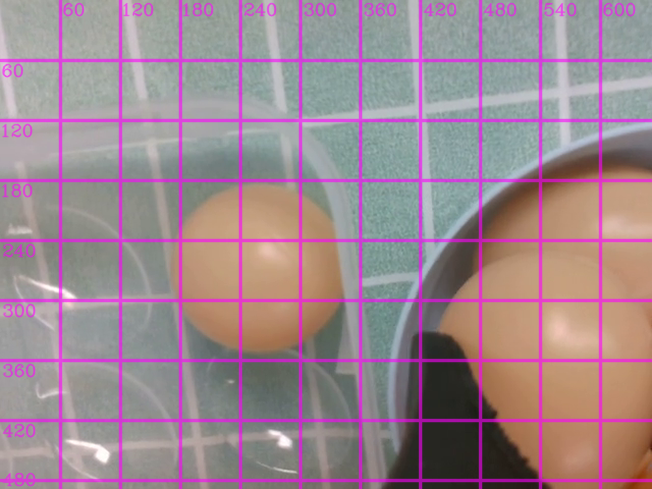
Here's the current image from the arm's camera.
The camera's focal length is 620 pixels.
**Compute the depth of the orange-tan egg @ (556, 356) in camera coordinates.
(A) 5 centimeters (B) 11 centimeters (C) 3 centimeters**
(B) 11 centimeters

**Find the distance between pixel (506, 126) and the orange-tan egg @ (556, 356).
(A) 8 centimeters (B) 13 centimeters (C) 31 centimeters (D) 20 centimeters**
(A) 8 centimeters

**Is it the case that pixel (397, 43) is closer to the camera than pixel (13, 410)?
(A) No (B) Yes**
(B) Yes

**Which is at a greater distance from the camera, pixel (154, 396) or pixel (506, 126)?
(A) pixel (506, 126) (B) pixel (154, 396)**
(B) pixel (154, 396)

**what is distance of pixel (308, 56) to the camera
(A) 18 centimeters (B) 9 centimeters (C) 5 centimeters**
(A) 18 centimeters

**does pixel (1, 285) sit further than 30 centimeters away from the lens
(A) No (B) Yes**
(A) No

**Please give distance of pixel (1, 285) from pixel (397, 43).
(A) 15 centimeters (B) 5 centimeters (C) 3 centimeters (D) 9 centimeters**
(A) 15 centimeters

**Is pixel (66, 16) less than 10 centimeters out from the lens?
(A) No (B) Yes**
(A) No

